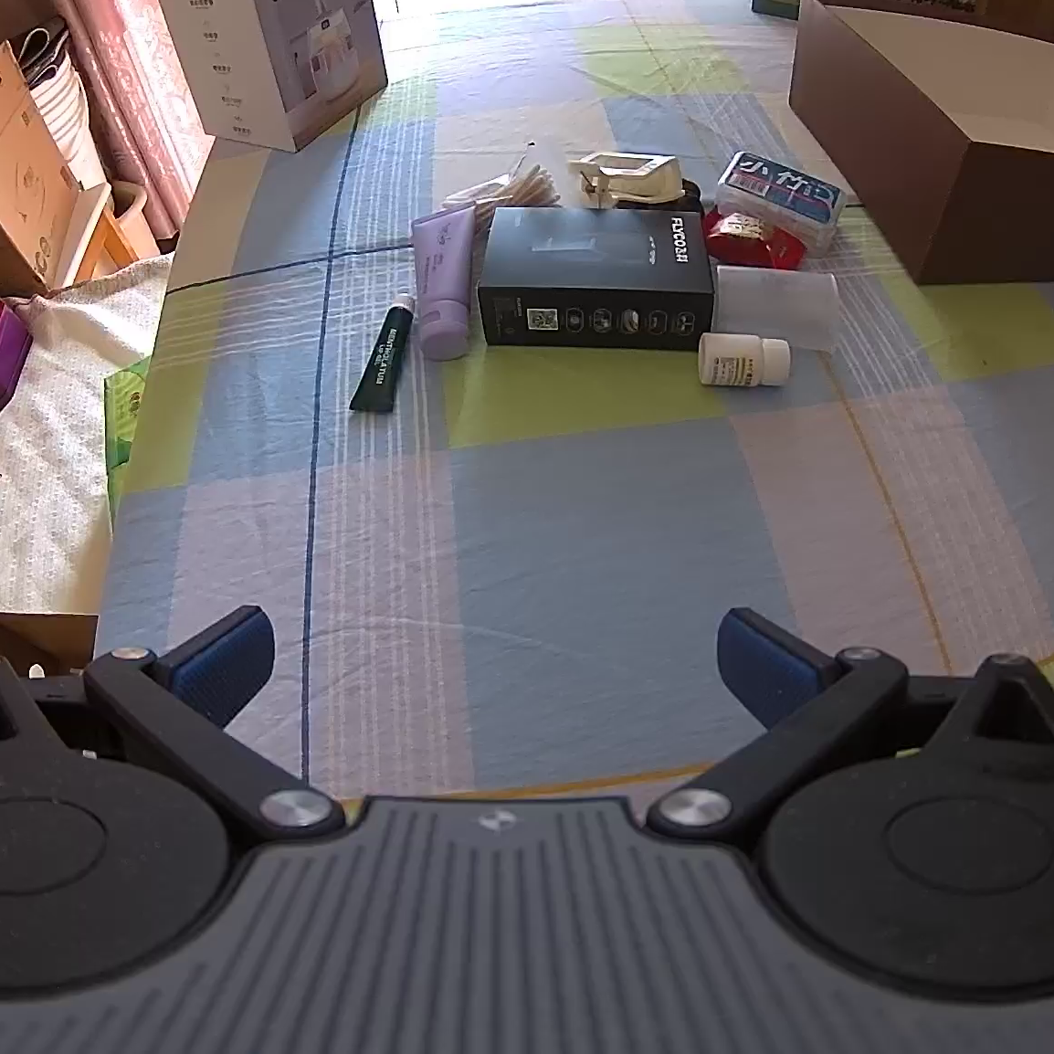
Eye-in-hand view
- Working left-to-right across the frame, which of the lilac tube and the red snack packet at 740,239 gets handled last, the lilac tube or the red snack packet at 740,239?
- the red snack packet
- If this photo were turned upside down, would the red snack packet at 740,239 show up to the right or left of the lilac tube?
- left
